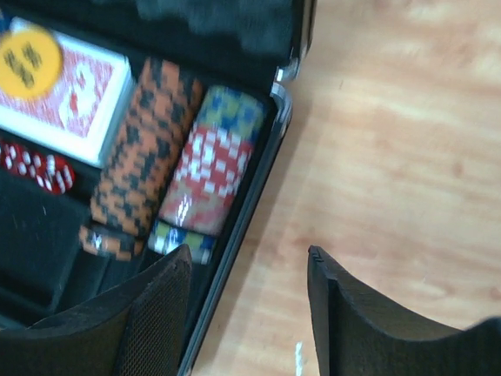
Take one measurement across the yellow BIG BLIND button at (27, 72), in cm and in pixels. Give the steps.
Actual size: about 4.6 cm
Edges: (27, 29), (27, 98)
Size in pixels = 98 - 29 = 69 px
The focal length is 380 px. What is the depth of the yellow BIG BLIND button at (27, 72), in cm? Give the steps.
Depth = focal length * actual size / size in pixels = 380 * 4.6 / 69 = 25.3 cm
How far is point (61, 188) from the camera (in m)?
0.254
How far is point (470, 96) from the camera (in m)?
0.245
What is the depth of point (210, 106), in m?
0.217
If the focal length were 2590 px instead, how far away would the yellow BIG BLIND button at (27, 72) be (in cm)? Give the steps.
Depth = focal length * actual size / size in pixels = 2590 * 4.6 / 69 = 172.7 cm
